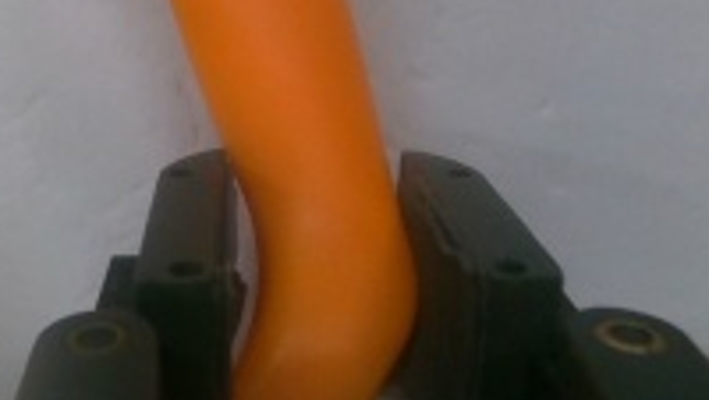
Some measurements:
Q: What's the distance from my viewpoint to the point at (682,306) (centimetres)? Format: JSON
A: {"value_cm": 12.2}
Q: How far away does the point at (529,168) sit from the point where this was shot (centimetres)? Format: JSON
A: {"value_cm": 12.6}
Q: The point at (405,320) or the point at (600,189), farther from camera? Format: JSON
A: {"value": "point at (600,189)"}
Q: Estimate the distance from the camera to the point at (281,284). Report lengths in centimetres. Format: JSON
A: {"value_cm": 8.5}
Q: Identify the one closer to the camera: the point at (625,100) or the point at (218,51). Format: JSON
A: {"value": "point at (218,51)"}
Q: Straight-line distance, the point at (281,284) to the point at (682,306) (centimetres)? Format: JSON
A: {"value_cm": 6.7}
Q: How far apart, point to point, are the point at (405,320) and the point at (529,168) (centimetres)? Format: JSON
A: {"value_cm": 4.9}
